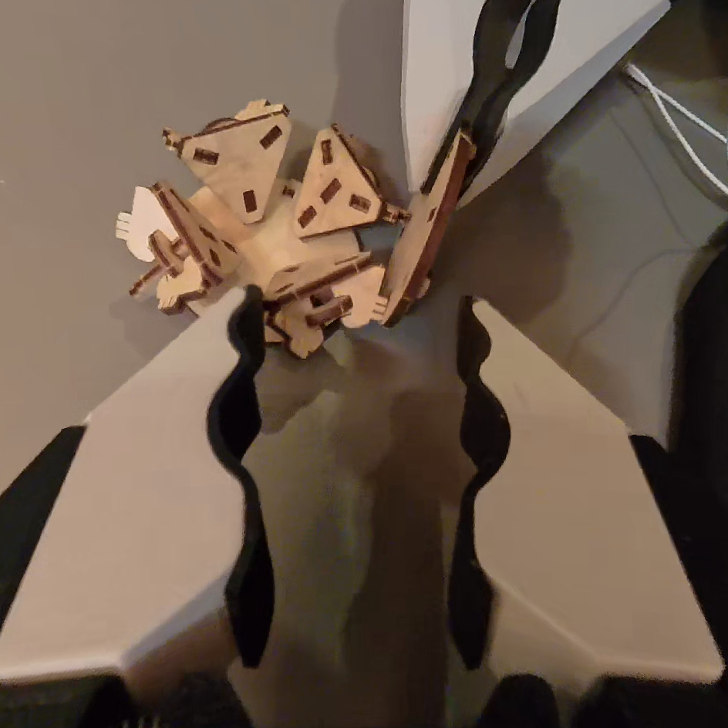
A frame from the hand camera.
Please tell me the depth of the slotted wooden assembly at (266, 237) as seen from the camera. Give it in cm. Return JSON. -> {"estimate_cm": 16.3}
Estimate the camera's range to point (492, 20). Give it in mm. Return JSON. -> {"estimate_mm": 236}
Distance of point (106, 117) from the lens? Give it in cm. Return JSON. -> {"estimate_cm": 18.2}
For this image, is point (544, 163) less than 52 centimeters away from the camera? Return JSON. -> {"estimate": true}
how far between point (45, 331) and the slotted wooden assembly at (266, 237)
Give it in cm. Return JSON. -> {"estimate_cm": 6.0}
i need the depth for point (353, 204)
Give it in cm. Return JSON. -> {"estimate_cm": 16.0}
